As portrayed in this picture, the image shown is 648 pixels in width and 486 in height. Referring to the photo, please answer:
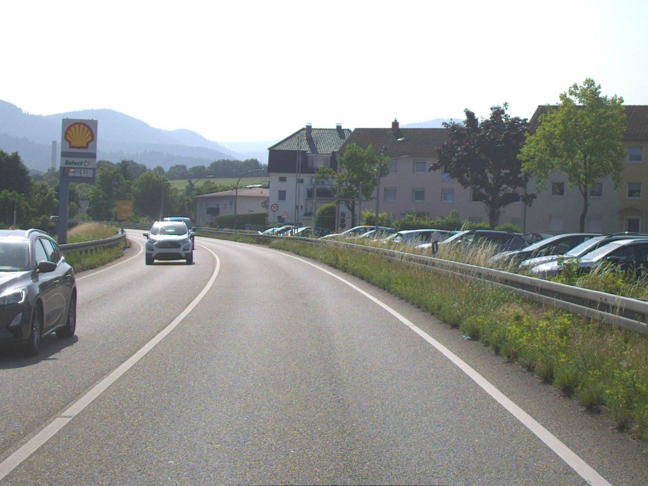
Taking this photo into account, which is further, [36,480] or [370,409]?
[370,409]

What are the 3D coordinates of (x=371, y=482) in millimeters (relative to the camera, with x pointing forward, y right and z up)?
(8417, 287, -1441)

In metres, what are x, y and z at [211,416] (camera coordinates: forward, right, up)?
(11.25, -0.91, -1.39)

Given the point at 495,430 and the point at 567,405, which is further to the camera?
the point at 567,405

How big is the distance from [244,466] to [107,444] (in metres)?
1.28

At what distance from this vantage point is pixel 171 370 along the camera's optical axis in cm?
1481

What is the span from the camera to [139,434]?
10.3 meters

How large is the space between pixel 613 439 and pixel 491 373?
4460mm

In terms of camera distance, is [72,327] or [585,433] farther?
[72,327]

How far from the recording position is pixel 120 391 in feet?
42.1

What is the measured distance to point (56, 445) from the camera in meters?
9.77

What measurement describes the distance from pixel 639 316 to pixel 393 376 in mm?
2648

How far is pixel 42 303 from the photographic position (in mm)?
16417

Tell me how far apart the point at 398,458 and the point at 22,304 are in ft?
26.7

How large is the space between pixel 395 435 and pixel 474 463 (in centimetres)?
114

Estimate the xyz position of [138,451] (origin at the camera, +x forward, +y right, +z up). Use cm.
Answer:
(953, -127, -142)

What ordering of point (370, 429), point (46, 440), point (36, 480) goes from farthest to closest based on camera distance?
point (370, 429)
point (46, 440)
point (36, 480)

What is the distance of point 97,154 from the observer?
75413 millimetres

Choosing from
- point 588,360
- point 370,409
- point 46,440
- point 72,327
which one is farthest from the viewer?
point 72,327

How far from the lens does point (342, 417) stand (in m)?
11.3

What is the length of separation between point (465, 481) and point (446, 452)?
1.07 metres

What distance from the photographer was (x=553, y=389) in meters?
13.2

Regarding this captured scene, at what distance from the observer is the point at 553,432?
10.4 meters
